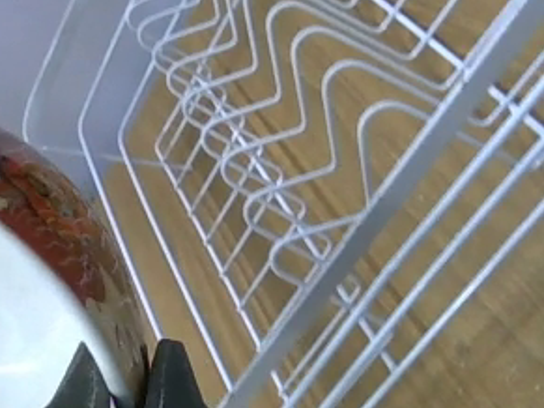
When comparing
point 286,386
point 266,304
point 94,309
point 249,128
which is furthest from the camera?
point 249,128

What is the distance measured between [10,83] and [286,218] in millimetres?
305

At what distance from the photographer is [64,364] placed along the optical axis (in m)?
0.155

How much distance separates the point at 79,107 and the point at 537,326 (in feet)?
1.487

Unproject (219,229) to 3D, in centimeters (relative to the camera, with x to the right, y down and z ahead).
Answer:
(-3.5, 1.7, 48.5)

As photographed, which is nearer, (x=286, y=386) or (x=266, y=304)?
(x=286, y=386)

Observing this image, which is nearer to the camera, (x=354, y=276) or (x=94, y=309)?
(x=94, y=309)

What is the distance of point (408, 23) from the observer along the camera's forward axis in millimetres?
391

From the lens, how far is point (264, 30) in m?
0.494

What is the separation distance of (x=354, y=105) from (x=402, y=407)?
16.3 centimetres

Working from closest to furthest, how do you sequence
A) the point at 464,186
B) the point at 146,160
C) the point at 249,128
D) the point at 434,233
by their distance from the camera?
the point at 464,186 < the point at 434,233 < the point at 249,128 < the point at 146,160

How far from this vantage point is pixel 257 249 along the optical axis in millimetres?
449

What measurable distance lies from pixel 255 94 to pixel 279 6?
56mm

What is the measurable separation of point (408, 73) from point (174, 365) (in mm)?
288

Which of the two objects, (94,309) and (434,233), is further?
(434,233)

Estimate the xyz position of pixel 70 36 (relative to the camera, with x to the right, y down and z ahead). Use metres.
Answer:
(-0.164, -0.136, 0.589)

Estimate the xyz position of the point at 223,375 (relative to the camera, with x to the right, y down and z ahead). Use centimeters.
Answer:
(-2.9, 10.2, 43.2)

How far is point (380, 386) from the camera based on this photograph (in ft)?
1.148

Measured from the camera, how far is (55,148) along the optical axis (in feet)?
2.132

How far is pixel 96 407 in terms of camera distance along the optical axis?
3.97 inches

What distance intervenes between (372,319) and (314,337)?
4.1 centimetres

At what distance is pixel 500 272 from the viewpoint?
32.0 cm

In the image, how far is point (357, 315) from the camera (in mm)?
368
